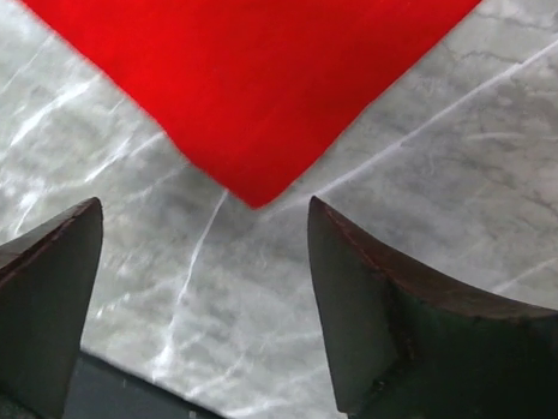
How distant is the red cloth @ <253, 0> from the gripper fingertips? 2.7 inches
